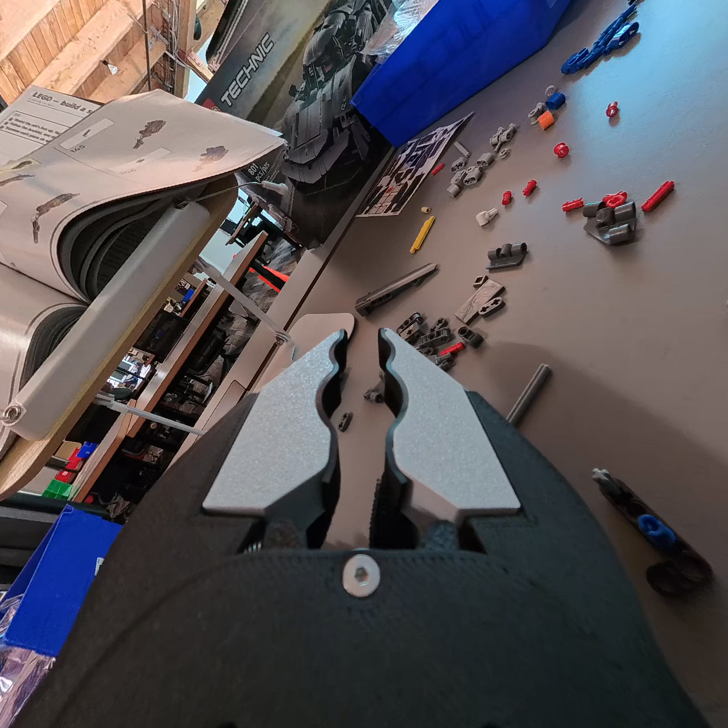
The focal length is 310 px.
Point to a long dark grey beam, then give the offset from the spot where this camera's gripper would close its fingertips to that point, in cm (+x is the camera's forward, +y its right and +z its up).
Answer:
[396, 289], offset (12.8, 2.9, 5.3)

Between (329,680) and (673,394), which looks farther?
(673,394)

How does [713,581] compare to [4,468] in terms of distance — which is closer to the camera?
[713,581]

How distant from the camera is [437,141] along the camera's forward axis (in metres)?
0.401

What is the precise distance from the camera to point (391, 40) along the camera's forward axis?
1.448ft

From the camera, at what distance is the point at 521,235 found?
0.208 meters

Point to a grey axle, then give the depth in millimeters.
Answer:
(528,393), 144 millimeters

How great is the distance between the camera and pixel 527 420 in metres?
0.143

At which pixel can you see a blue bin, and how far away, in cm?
[453,67], 38.1 cm

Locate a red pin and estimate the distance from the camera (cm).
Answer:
(453, 349), 19.3 cm

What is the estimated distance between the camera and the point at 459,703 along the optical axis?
38 millimetres

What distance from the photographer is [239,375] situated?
0.532m

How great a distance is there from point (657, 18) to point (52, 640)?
0.693 meters

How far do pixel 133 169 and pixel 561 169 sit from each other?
343mm

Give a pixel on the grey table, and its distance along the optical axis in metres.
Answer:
[590, 374], 0.134 metres

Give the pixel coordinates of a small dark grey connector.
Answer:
(373,395)

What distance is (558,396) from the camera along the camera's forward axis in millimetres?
139

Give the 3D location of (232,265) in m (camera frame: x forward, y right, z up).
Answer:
(1.831, -0.785, 0.590)

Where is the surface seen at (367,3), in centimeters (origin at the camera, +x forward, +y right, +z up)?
(49.1, 0.6, 57.8)

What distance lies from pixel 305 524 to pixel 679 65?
32.0 centimetres

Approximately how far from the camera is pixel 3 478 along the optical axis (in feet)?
0.686

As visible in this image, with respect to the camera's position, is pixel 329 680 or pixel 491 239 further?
pixel 491 239

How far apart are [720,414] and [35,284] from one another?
39.3 centimetres
